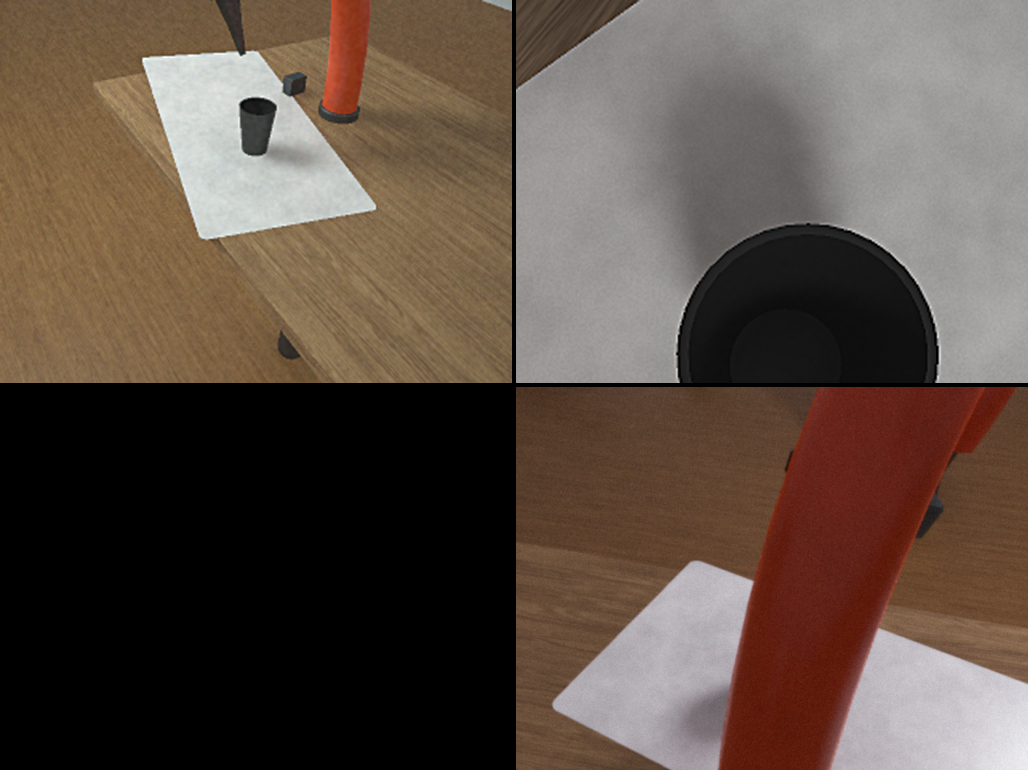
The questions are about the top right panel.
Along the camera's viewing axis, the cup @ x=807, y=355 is 27.8 centimetres out.
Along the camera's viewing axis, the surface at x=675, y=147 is 30.2 centimetres out.
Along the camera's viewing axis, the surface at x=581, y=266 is 28.7 centimetres out.
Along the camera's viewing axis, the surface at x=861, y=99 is 31.2 centimetres out.
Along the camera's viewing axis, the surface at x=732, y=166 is 30.1 centimetres out.
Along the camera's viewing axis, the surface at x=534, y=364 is 27.6 centimetres out.
